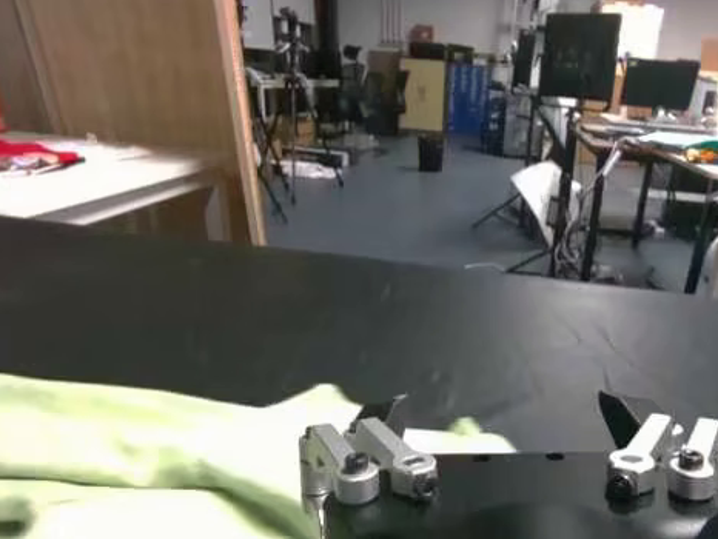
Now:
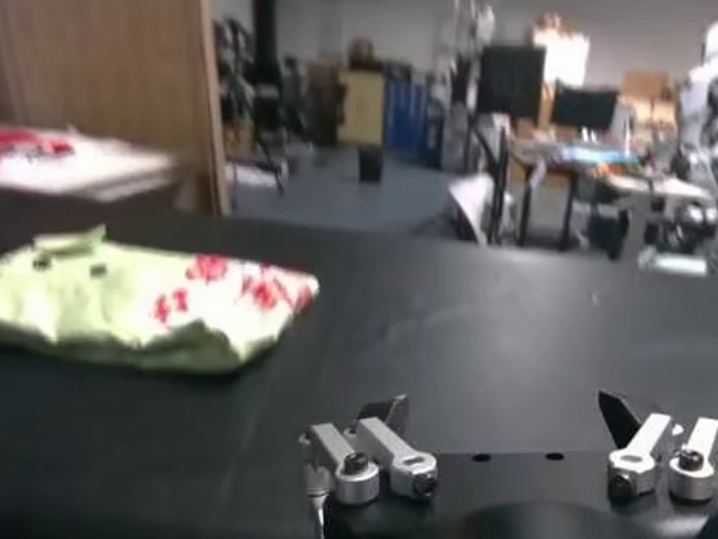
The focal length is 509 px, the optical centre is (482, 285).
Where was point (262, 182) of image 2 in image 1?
[322, 176]
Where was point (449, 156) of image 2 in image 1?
[511, 141]
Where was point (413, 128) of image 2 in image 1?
[475, 113]
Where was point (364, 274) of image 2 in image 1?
[377, 343]
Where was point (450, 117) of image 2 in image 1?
[513, 100]
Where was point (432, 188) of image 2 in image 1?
[494, 177]
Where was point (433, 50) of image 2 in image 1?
[495, 30]
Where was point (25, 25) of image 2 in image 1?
[53, 25]
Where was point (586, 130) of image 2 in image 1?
[662, 107]
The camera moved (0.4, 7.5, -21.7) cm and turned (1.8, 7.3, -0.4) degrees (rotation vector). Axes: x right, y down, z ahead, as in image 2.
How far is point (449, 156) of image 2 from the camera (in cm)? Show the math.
Match in image 1: (511, 141)
Lens distortion: small
Corrected for the turn = (511, 141) rotated by (-1.8, -7.3, 0.4) degrees = (447, 158)
Disparity in x = 447 - 449 = -2 px, too small to triangulate
Depth by eye ≈ 652.8 cm
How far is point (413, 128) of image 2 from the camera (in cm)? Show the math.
Match in image 1: (475, 113)
Lens distortion: small
Corrected for the turn = (475, 113) rotated by (-1.8, -7.3, 0.4) degrees = (411, 129)
Disparity in x = 411 - 413 = -2 px, too small to triangulate
Depth by eye ≈ 767.9 cm
